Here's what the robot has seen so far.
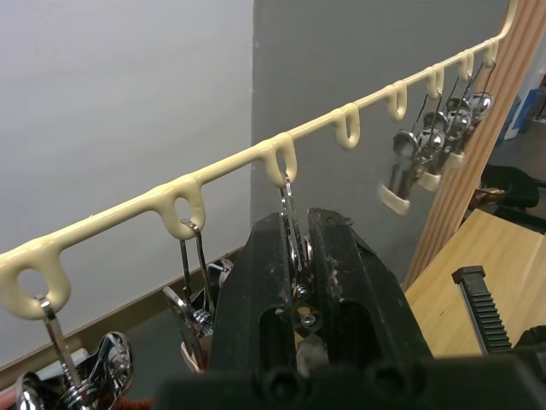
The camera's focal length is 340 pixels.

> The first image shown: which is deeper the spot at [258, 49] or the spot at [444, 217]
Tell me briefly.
The spot at [258, 49] is the more distant one.
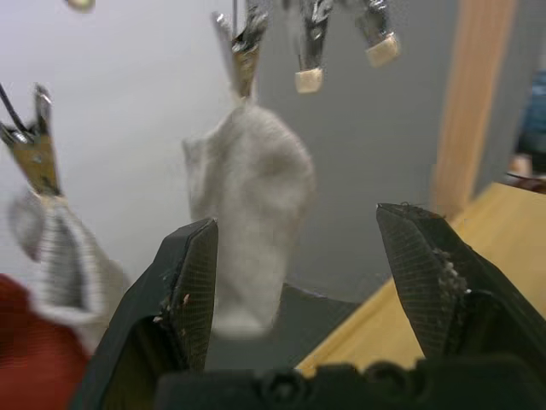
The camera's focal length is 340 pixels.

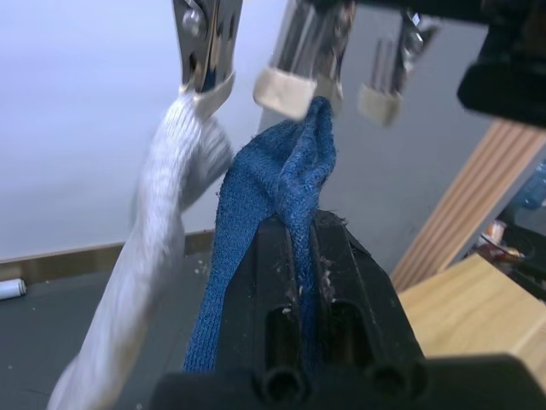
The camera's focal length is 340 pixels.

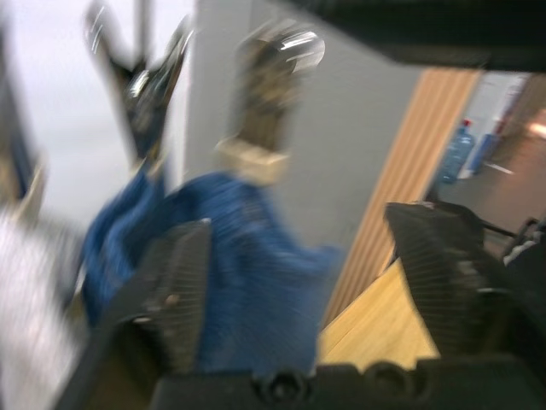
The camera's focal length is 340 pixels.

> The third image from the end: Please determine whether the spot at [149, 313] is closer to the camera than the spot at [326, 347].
yes
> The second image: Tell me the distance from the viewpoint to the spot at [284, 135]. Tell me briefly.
The spot at [284, 135] sits about 18.2 centimetres away.
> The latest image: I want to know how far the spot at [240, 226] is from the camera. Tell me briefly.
Depth: 11.4 centimetres.
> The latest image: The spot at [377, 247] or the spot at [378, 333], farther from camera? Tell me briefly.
The spot at [377, 247] is the more distant one.
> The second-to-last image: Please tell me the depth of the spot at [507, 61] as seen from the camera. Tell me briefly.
Depth: 8.0 centimetres.
